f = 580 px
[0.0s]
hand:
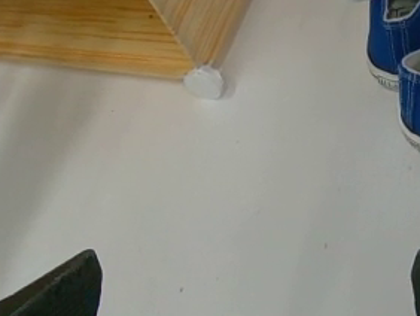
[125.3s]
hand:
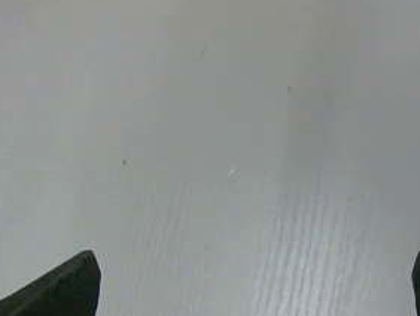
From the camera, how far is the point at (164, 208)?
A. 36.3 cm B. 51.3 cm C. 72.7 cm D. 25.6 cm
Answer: A.
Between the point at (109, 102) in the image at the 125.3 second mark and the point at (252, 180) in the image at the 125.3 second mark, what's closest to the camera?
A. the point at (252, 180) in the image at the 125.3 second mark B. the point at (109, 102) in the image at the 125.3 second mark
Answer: A.
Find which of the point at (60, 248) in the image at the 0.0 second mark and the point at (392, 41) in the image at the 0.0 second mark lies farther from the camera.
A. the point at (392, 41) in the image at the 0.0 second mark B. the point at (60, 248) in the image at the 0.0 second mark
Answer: B.
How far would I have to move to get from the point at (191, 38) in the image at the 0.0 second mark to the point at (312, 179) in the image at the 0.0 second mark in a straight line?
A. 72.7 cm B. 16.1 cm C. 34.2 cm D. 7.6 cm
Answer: B.
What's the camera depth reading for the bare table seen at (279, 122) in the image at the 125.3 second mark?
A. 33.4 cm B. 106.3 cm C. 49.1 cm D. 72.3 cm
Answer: A.
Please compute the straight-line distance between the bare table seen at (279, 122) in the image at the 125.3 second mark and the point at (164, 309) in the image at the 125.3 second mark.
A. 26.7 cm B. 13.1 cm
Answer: B.
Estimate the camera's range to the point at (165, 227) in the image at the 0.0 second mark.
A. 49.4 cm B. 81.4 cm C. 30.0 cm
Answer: A.
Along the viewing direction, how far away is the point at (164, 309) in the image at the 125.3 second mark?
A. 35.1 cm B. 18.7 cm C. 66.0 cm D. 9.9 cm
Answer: A.
